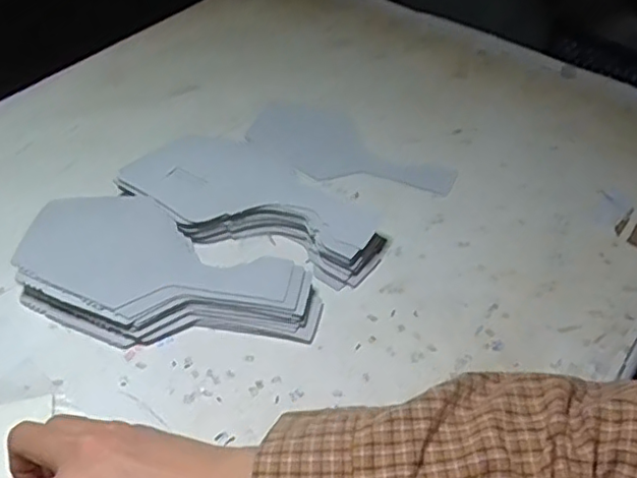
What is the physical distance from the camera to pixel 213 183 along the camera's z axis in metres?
0.516

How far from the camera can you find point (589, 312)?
463 mm

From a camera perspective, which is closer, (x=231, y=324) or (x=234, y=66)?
(x=231, y=324)

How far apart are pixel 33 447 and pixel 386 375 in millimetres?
216

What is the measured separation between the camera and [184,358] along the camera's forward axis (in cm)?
43.6

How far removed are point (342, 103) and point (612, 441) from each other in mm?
426

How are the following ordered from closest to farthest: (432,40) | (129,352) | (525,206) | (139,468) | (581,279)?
(139,468) < (129,352) < (581,279) < (525,206) < (432,40)

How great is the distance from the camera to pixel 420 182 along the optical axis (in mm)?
571

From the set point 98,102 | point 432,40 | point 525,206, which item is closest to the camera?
point 525,206

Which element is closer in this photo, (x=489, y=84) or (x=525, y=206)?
(x=525, y=206)

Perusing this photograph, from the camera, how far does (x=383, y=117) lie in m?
0.642

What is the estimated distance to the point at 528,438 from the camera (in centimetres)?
33.1

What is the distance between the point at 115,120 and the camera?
62.7 cm

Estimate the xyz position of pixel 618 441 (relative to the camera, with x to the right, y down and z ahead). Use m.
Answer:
(0.150, 0.102, 0.320)

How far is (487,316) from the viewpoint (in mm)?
460

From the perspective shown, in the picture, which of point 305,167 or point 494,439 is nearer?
point 494,439

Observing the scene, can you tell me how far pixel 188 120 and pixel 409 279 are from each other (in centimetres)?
27.0

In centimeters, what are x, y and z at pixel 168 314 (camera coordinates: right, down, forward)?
(-10.3, 5.2, 43.8)

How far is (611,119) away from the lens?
68.1 cm

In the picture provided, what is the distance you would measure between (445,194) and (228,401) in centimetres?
26.3

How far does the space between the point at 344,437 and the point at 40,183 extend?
381 mm

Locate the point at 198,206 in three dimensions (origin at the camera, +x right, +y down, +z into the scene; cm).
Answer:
(-9.3, -2.5, 49.6)

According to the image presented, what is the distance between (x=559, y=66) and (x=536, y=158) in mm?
197
